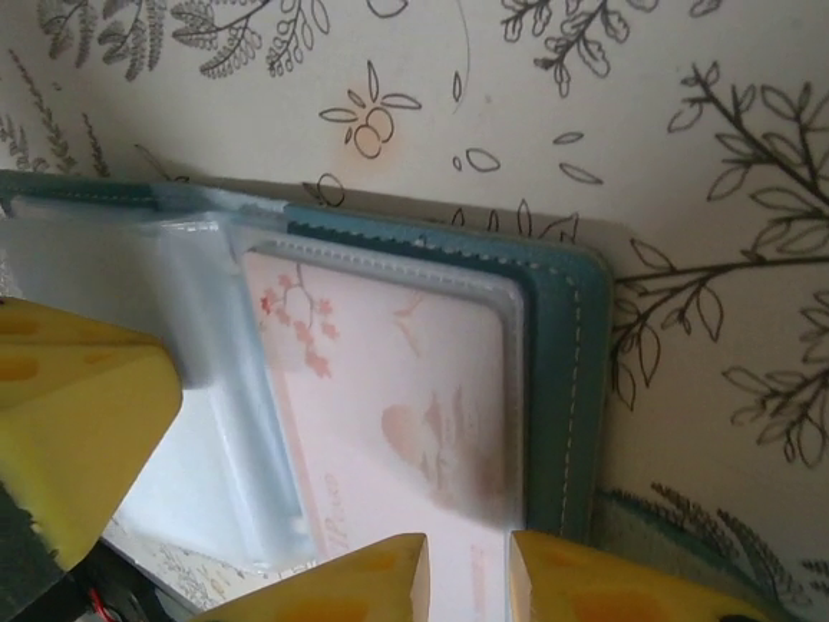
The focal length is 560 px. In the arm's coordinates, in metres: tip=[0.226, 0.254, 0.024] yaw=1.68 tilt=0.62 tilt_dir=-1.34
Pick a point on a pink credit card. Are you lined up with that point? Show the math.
Pink credit card: at (418, 416)
Going straight down, the gripper lands at: (489, 534)
Offset right in the picture: about -0.014 m
Offset up in the picture: about 0.021 m
Picture right, in the arm's axes = (cos(yaw), sin(yaw)) = (cos(1.68), sin(1.68)) = (-0.109, 0.994)
Picture up, in the arm's axes = (-sin(yaw), cos(yaw)) = (-0.994, -0.109)
Move = offset right * picture right + offset up * picture up = -0.014 * (-0.109, 0.994) + 0.021 * (-0.994, -0.109) = (-0.019, -0.016) m
New position = tip + move = (0.226, 0.254) + (-0.019, -0.016) = (0.207, 0.238) m
Length of the move = sqrt((-0.019)^2 + (-0.016)^2) = 0.025 m
Lined up (within 0.02 m)? 0.025 >= 0.02, so no
